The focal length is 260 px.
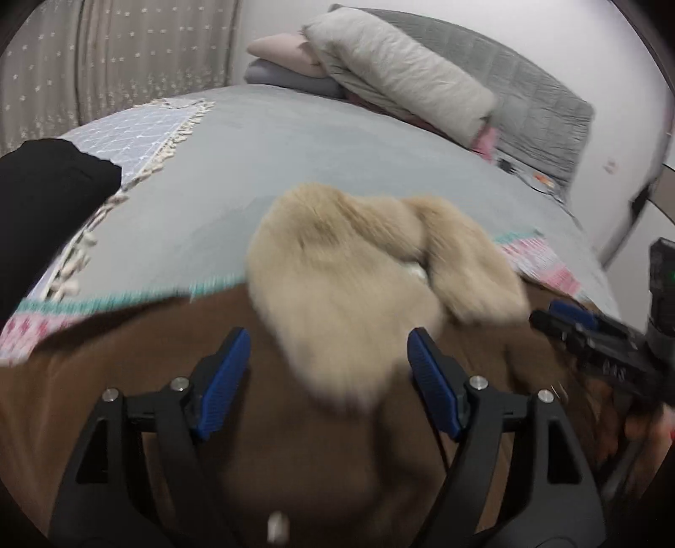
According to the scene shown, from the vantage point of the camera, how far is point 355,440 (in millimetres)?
120

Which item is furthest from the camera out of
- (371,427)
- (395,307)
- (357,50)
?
(357,50)

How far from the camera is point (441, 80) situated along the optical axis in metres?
0.77

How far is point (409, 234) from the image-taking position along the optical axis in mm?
222

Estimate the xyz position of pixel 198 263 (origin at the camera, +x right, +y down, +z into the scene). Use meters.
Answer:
(-0.129, -0.006, 0.234)

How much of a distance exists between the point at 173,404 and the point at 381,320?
0.14m

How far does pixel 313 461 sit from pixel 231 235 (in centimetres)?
23.3

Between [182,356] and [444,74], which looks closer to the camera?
[182,356]

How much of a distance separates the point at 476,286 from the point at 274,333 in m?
0.18

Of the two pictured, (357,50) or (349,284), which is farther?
(357,50)

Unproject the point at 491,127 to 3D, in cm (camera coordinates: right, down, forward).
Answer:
(73.9, -64.3, 88.2)

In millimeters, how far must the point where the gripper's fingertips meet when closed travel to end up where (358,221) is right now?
113

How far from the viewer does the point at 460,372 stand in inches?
3.15

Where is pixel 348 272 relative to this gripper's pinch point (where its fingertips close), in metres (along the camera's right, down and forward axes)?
(0.014, -0.032, 0.061)

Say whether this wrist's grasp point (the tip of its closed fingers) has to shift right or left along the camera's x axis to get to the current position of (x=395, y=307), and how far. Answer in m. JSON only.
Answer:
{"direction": "right", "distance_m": 0.048}

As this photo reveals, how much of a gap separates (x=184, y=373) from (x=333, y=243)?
14.3 cm

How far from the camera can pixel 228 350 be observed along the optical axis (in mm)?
96

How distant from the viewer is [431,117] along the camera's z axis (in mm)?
849

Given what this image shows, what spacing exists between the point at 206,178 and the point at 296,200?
0.22 m

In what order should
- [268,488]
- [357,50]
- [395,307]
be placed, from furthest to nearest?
[357,50] → [395,307] → [268,488]

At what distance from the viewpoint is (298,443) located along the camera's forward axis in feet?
0.38

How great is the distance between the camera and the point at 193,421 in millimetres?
60

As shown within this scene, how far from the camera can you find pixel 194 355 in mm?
141

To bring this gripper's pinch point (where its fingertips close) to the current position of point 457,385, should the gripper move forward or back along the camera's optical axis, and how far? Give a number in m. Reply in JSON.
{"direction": "back", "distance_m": 0.057}

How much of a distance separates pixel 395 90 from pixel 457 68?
0.33 metres

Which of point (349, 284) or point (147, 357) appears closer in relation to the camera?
point (147, 357)

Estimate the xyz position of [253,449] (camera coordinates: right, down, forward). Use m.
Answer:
(-0.039, 0.094, 0.107)
